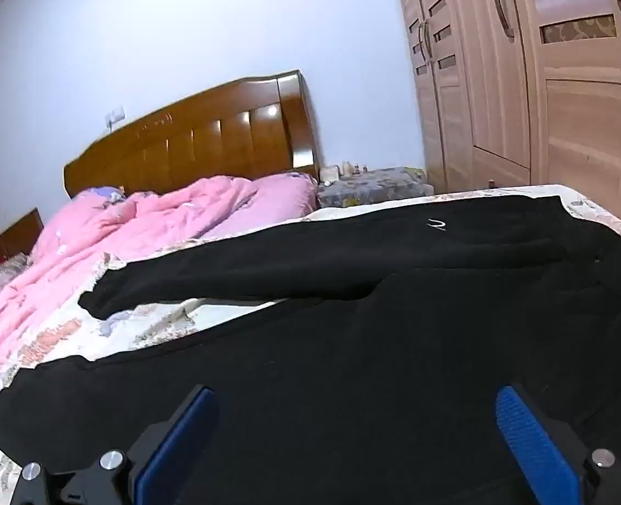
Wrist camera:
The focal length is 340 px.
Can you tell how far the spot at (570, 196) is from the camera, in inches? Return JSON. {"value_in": 20.0}
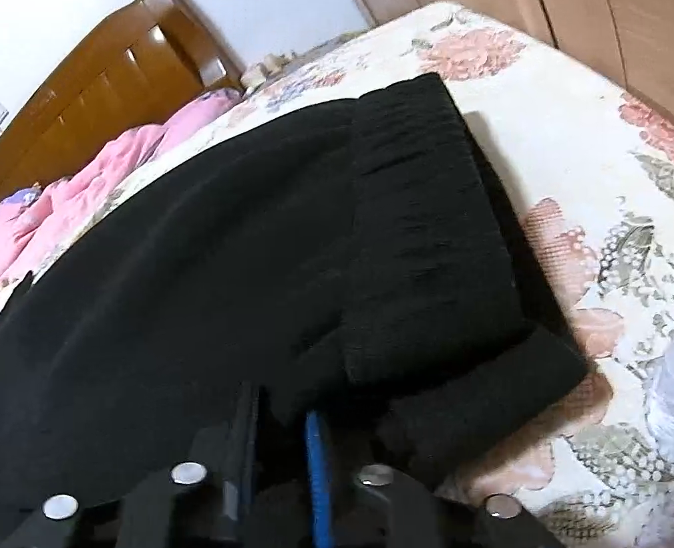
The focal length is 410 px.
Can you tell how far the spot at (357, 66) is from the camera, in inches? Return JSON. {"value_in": 15.0}
